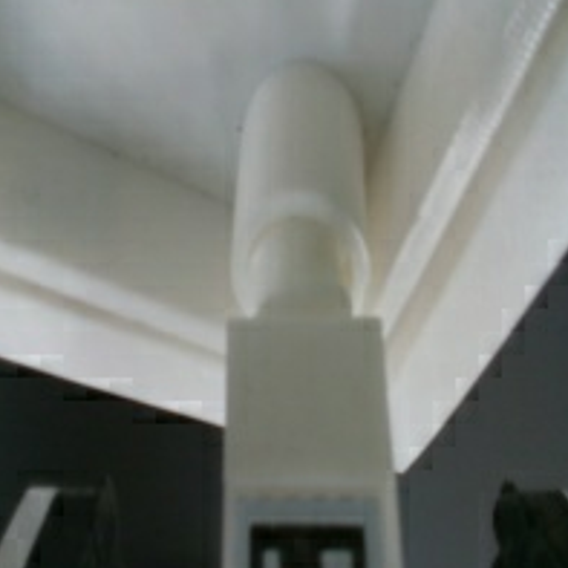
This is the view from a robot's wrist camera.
depth excess of the point at (180, 526) over the point at (145, 59): 14.3 centimeters.
estimated depth of the point at (373, 139): 12.0 centimeters.
the point at (136, 543) observed depth: 27.0 centimeters.
depth to the point at (272, 47): 10.9 centimeters.
the point at (220, 508) camera distance: 24.1 centimeters.
depth at the point at (252, 433): 8.4 centimeters.
